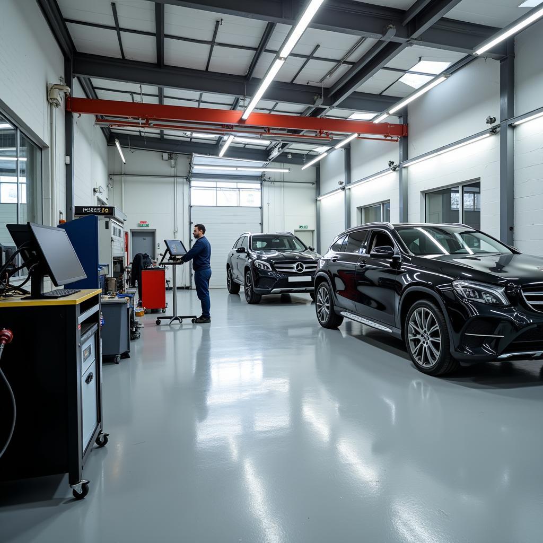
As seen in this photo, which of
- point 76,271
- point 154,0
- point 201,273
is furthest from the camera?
point 201,273

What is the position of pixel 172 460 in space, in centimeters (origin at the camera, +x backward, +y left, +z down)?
(-225, 56, 105)

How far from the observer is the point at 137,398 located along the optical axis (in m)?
3.25

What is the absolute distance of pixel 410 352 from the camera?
12.9 feet

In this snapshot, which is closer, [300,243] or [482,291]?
[482,291]

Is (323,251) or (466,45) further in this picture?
(323,251)

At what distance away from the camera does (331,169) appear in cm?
1527

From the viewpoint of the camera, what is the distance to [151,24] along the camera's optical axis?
22.6 ft

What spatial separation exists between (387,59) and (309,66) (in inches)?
68.4

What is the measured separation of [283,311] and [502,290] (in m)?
5.14

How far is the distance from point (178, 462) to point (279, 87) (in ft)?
28.6

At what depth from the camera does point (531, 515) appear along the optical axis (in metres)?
1.73

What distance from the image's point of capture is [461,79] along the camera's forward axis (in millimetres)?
8508

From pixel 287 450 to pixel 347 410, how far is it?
29.6 inches

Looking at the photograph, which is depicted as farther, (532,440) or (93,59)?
(93,59)

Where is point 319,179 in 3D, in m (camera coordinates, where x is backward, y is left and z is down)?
(-16.38, -1.95, -3.75)

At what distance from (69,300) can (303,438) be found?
159 centimetres

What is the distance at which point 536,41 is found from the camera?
6.75m

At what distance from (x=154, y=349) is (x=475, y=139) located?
23.8 feet

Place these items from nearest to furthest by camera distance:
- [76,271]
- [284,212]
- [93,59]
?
[76,271] < [93,59] < [284,212]

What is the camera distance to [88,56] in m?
8.01

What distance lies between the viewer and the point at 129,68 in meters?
8.25

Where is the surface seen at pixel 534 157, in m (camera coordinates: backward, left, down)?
(-6.82, -4.46, -1.93)
